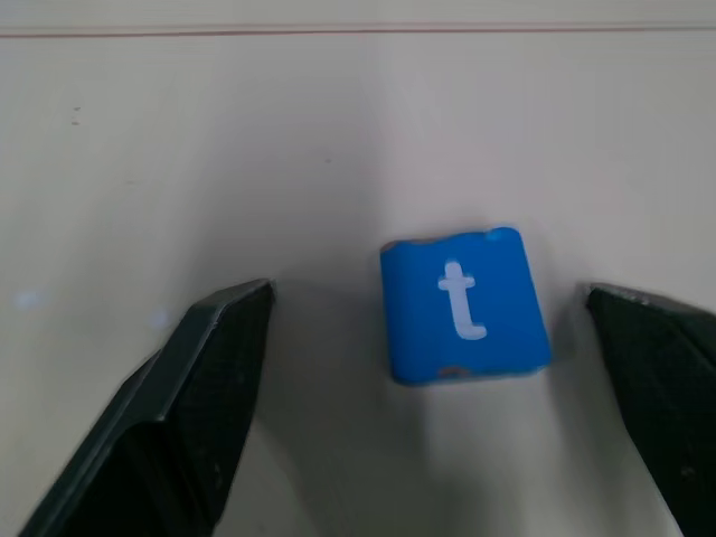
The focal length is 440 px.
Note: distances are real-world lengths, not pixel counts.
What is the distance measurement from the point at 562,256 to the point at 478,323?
35mm

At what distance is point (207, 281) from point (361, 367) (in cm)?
4.3

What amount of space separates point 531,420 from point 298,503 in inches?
1.97

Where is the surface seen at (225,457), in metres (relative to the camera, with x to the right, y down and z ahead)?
(-0.020, 0.030, 0.070)

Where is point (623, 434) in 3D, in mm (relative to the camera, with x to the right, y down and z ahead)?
(55, 34, 89)

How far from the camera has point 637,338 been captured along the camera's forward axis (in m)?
0.079

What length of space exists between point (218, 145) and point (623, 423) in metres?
0.118

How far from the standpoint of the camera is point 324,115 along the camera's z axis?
0.410 feet

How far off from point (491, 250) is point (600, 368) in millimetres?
35

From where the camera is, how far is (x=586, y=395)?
9.3 centimetres

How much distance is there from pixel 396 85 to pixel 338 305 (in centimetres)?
6.9

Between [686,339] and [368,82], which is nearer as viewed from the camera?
[686,339]

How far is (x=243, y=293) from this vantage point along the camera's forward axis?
0.278 feet

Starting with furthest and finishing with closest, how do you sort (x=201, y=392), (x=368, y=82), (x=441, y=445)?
(x=368, y=82), (x=441, y=445), (x=201, y=392)

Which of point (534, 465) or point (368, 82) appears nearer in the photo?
point (534, 465)

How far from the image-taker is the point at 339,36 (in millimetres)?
136

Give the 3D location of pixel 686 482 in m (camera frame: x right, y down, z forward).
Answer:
(0.052, 0.033, 0.068)

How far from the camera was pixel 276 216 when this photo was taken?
113 mm

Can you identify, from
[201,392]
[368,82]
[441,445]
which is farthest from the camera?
[368,82]

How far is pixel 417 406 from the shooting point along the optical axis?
0.303ft

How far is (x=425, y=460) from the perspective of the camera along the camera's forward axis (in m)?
0.088

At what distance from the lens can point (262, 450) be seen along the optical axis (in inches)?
3.47

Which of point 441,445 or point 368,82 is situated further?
point 368,82
